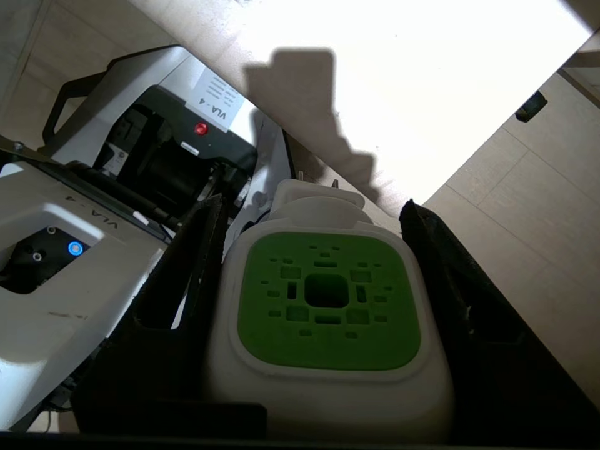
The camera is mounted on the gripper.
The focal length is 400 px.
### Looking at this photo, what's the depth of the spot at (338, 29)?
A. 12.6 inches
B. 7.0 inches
A

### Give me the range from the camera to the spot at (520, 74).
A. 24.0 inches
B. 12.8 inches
B

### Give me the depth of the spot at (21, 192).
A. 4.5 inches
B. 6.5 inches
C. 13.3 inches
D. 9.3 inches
C

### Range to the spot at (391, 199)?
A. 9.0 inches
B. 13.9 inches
B

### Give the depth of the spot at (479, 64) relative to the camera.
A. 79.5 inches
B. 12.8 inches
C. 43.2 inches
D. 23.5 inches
B

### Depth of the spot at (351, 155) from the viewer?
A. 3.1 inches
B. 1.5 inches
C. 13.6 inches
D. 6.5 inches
C

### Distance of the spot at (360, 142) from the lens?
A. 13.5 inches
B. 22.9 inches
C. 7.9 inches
A

